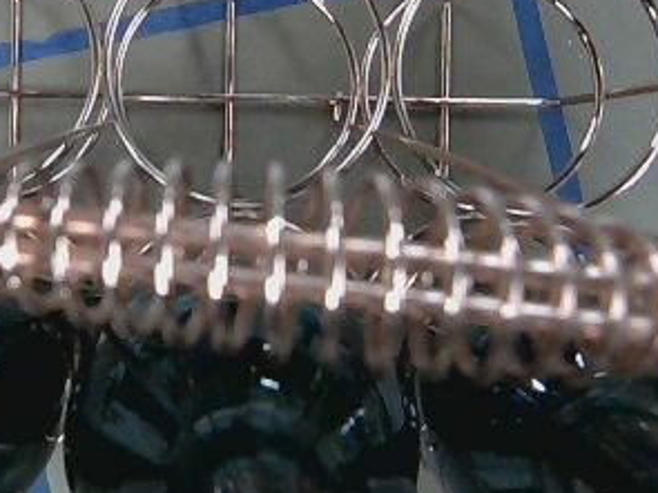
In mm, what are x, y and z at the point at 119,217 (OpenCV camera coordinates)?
(-33, -4, 159)

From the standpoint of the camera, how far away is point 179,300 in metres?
0.187

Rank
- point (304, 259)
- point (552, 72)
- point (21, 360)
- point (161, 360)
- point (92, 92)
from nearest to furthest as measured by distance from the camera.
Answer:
point (304, 259) → point (161, 360) → point (21, 360) → point (92, 92) → point (552, 72)

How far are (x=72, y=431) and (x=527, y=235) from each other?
0.326 ft

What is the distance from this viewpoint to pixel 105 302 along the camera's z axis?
168mm

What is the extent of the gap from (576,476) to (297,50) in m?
0.239

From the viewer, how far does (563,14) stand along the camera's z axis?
0.433 metres

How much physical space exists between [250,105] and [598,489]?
0.793ft

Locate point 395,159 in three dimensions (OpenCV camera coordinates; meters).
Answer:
(0.027, -0.036, 0.426)

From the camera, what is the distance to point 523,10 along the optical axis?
43.1cm

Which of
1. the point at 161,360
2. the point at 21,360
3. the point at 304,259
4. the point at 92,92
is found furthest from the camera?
the point at 92,92

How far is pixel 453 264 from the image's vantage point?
6.81 inches

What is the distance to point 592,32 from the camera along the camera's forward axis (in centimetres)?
43.4

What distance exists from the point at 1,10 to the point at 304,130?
13.4 cm

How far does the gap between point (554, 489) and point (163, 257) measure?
12.9 centimetres

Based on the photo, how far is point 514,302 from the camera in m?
0.176

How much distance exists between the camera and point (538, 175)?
435mm

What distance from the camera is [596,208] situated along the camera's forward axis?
0.440 m

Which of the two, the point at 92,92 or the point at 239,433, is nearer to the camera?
the point at 239,433

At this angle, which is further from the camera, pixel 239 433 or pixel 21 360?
pixel 21 360

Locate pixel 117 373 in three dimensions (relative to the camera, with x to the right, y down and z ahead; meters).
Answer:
(-0.041, 0.025, 0.201)

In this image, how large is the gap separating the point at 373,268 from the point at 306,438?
31mm

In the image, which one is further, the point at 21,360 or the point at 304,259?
the point at 21,360
